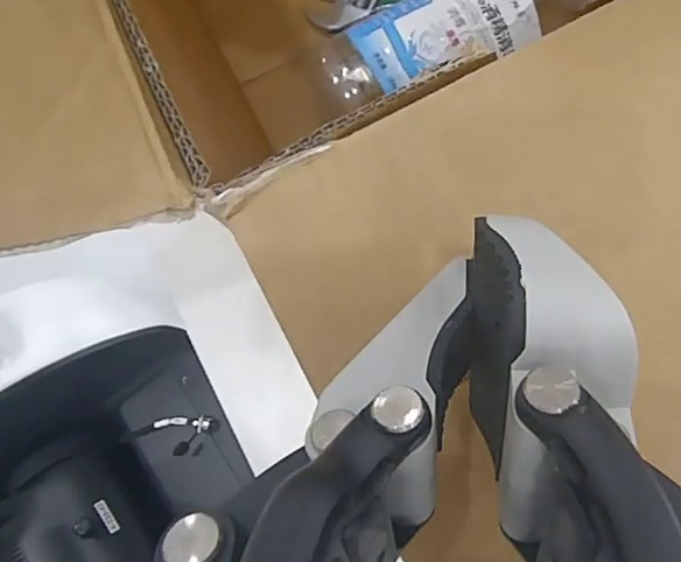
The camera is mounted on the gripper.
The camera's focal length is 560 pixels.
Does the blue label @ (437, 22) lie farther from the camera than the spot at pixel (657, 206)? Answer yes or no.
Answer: yes
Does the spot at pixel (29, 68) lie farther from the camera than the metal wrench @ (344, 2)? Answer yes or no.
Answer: no
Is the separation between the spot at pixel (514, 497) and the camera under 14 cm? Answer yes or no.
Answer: yes
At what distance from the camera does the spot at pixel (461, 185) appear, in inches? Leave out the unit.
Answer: 6
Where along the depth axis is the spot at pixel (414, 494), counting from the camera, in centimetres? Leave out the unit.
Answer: 9
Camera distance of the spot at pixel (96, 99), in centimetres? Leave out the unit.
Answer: 17
